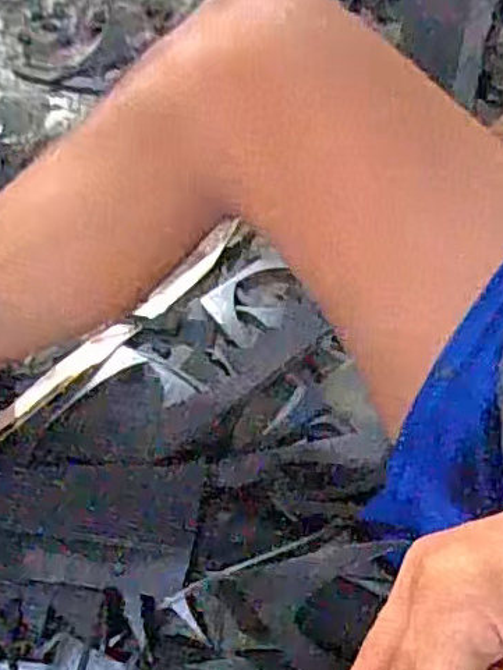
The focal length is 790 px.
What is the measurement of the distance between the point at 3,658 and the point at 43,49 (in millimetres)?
496

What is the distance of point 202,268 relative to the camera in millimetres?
622

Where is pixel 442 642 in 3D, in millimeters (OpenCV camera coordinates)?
(53, 85, 207)

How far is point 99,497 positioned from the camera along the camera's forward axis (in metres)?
0.518

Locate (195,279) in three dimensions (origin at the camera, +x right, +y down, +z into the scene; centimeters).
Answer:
(-4.3, -3.8, 62.1)

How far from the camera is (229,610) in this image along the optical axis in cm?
49.0

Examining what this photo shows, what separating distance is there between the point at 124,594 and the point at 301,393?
0.192 meters

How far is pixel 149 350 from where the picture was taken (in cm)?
58.0

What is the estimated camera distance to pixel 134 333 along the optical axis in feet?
1.913

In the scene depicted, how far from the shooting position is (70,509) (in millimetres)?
510

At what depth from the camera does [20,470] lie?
0.527 metres

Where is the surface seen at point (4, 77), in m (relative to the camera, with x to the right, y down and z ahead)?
(-0.203, -0.203, 0.699)

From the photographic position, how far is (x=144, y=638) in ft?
1.565

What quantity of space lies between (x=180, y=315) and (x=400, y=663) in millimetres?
411

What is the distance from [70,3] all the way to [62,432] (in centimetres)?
38.8

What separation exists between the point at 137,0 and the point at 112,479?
42.6 cm

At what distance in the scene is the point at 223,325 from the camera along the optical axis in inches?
23.65
